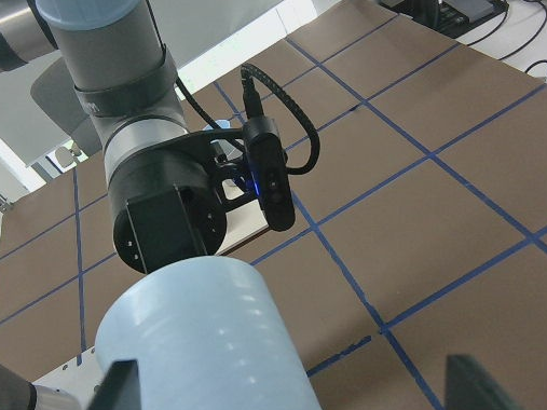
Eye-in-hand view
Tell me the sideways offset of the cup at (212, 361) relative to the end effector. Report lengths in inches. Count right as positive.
-1.1
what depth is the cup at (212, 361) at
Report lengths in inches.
7.6
